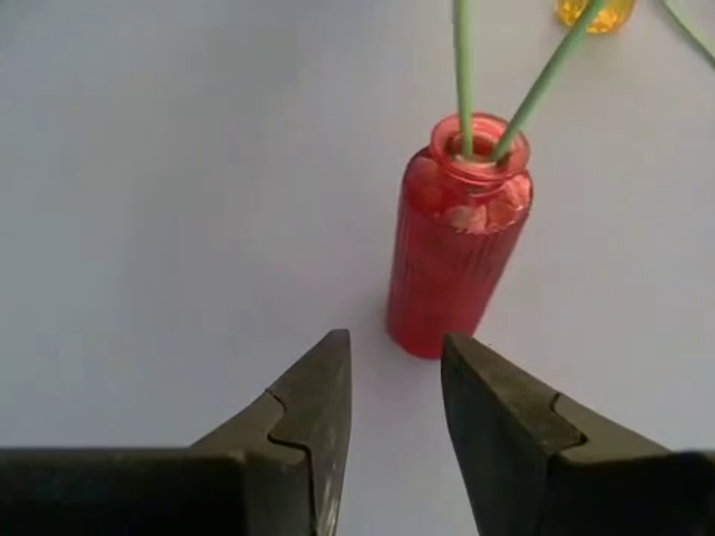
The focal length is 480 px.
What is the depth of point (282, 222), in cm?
31.7
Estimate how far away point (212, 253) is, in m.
0.303
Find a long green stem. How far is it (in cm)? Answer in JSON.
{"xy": [572, 39], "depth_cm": 13.4}
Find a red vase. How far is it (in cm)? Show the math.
Position in the image: (466, 195)
Edges: (398, 220), (510, 252)
Apparent size = sqrt((510 - 398)^2 + (252 - 220)^2) = 116 px
Real size ≈ 4.5 cm
Distance = focal length * real size / apparent size = 480 * 4.5 / 116 = 18.6 cm
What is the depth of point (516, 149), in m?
0.168
